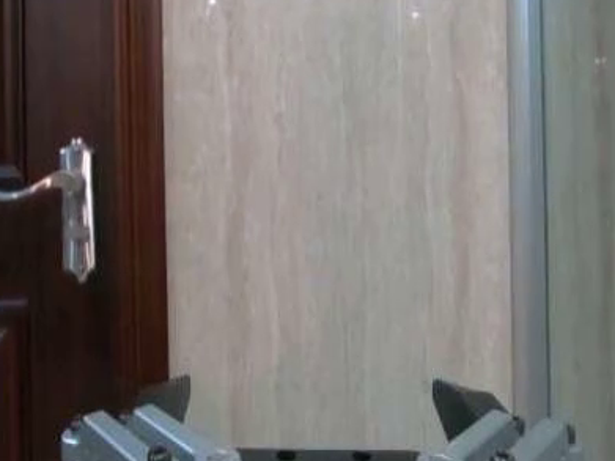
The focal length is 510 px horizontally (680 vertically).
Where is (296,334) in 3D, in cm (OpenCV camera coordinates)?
(-1.5, 9.4, 62.8)

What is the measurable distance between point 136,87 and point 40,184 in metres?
0.166

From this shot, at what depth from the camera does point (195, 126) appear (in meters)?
0.618

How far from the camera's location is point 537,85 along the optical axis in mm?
691

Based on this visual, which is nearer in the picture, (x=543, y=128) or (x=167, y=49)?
(x=167, y=49)

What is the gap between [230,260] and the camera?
24.13 inches

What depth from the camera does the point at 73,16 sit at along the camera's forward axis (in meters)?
0.677

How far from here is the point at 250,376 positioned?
614 millimetres

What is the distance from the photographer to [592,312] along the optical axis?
26.92 inches

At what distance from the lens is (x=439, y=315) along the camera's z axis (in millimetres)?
663

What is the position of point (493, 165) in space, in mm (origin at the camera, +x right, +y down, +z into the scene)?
(240, -64, 677)

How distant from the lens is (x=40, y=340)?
0.650 metres

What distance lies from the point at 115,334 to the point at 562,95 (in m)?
0.632

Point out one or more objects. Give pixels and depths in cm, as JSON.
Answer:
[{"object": "door handle", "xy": [77, 208], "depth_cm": 65.6}]

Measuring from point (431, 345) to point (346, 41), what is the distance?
1.005 ft

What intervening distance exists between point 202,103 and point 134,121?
0.274 feet
